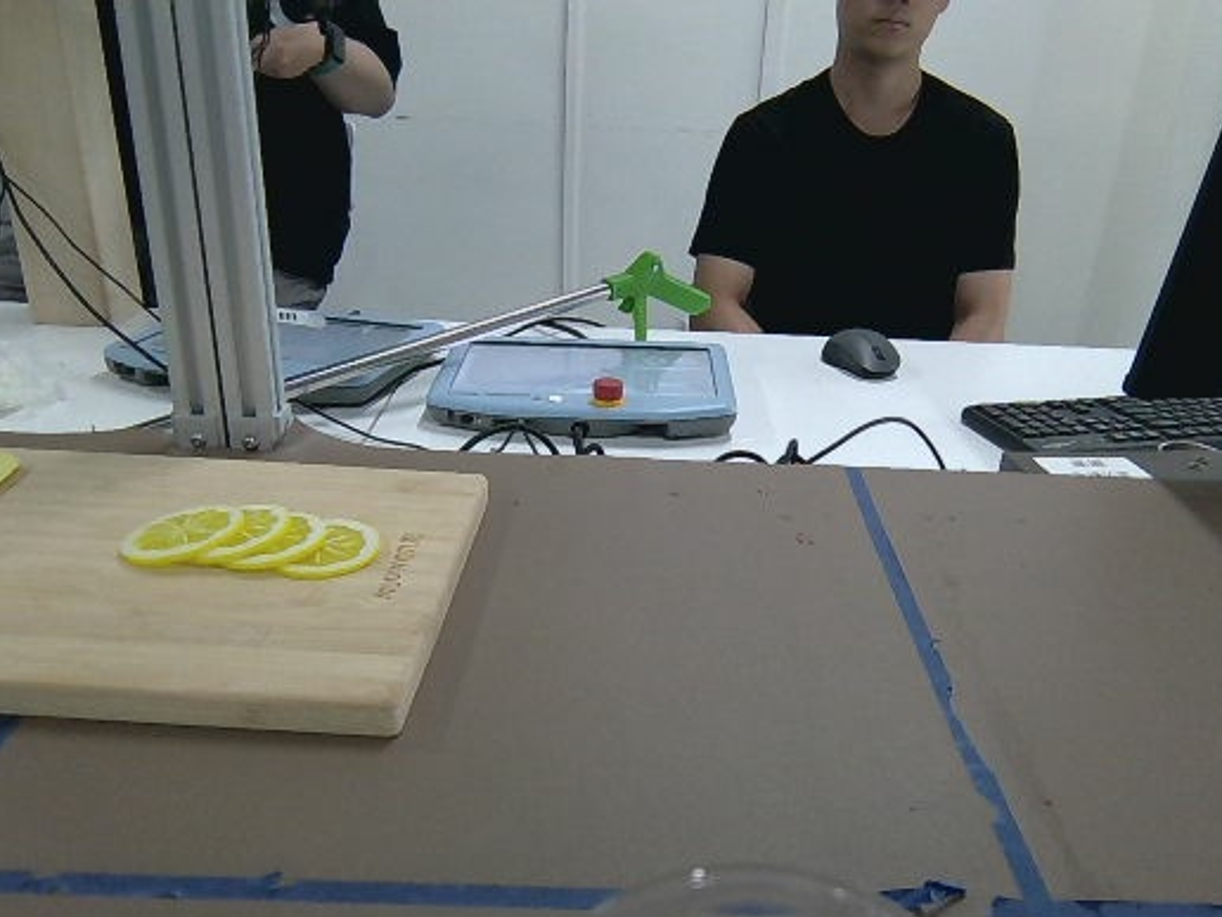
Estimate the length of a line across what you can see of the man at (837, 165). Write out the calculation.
True size ~ 44.0 cm
Endpoints: (719, 161), (1017, 173)
Size in the image = sqrt((1017 - 719)**2 + (173 - 161)**2) = 298 px
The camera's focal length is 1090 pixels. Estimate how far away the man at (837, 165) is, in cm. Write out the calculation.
Distance from the camera = focal length * true size / size in the image = 1090 * 44.0 / 298 = 160.9 cm
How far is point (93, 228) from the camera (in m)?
1.240
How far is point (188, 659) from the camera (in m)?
0.459
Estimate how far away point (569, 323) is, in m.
1.323
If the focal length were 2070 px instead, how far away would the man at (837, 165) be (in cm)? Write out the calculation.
Distance from the camera = focal length * true size / size in the image = 2070 * 44.0 / 298 = 305.6 cm
